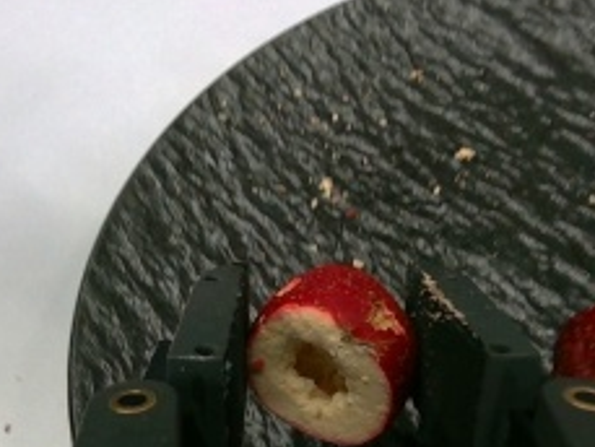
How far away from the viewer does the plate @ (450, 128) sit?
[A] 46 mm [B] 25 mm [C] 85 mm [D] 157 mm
[D]
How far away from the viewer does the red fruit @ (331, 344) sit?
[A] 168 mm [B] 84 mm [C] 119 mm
[B]
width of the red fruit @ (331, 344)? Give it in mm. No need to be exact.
25 mm
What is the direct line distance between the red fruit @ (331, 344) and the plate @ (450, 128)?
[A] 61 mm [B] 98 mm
[B]
